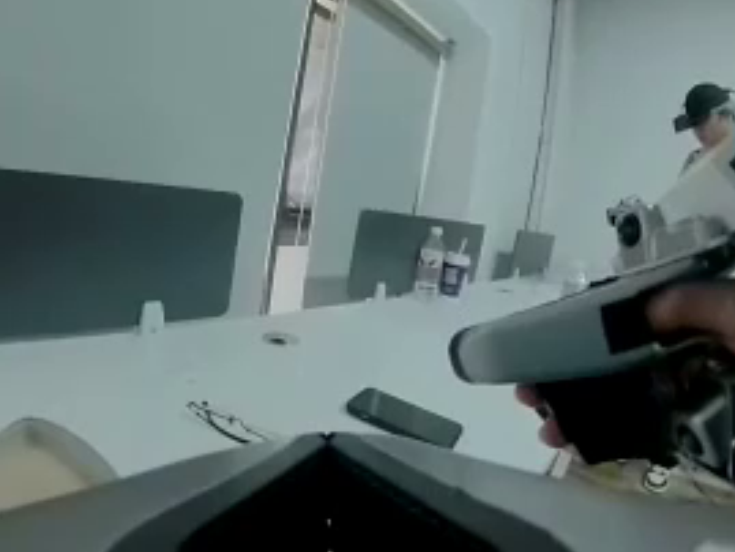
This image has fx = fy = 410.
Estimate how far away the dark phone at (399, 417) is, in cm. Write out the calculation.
Actual span: about 14.2 cm
Edge pixels: (353, 398), (454, 440)
Apparent span = sqrt((454 - 353)^2 + (440 - 398)^2) = 109 px
Distance from the camera = focal length * actual span / apparent span = 410 * 14.2 / 109 = 53.4 cm
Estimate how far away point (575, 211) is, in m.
2.51
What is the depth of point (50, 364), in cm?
48.1
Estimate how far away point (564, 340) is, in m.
0.14
